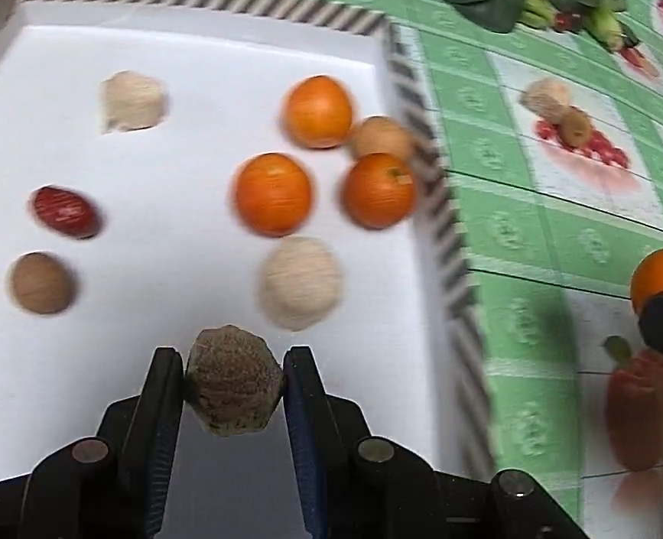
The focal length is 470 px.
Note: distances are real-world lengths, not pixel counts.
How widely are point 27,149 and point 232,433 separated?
0.16 m

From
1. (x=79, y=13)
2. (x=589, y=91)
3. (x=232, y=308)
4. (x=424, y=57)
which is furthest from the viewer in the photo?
(x=589, y=91)

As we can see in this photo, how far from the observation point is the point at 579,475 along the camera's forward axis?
0.571 feet

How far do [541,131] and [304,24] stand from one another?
0.551ft

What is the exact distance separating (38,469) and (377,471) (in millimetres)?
59

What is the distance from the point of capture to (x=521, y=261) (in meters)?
0.22

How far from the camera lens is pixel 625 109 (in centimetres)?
34.6

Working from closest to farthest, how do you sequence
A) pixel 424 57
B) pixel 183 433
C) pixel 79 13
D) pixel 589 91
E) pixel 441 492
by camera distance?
pixel 441 492 → pixel 183 433 → pixel 79 13 → pixel 424 57 → pixel 589 91

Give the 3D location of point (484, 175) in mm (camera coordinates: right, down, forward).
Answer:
(86, -50, 248)

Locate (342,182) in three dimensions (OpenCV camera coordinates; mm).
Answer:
(5, -39, 212)

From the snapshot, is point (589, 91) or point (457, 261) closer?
point (457, 261)

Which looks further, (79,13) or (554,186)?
(554,186)

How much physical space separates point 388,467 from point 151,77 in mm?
216

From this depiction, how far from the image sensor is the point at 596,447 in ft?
0.60

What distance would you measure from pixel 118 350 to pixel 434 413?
117 millimetres

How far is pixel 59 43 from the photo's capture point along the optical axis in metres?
0.21

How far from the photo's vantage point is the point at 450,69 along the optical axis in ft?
0.97

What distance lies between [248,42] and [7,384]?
0.22 metres

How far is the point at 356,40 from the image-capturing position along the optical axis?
253 mm

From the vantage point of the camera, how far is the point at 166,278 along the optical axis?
0.17 m

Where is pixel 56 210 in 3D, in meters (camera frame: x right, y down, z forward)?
(-0.099, -0.021, 0.150)

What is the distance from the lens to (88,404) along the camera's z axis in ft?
0.45

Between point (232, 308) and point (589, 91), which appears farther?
point (589, 91)
